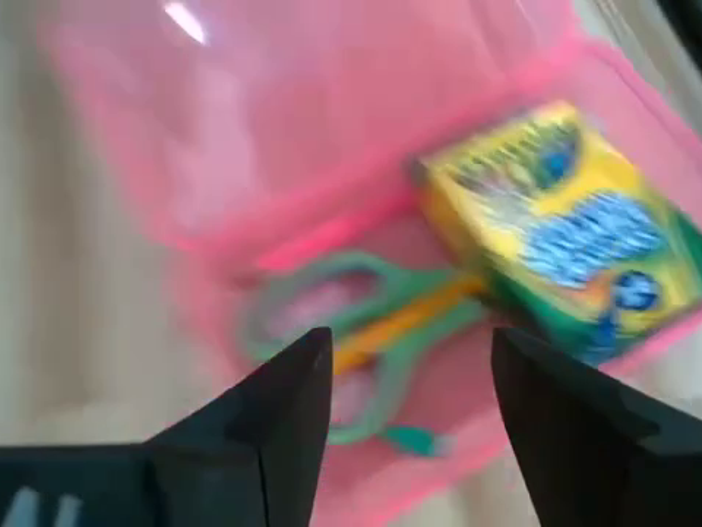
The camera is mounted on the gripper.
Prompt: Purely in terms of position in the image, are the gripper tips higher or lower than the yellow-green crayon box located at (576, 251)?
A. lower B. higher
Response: A

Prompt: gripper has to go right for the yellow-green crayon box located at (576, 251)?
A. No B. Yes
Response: B

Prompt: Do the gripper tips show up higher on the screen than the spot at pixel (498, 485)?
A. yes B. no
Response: A

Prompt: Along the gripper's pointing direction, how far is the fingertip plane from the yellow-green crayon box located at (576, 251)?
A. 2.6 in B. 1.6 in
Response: A

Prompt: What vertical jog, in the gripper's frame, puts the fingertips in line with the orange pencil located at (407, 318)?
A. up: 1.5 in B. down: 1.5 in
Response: B

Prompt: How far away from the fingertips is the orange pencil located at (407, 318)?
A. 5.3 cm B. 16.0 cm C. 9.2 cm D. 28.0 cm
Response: C

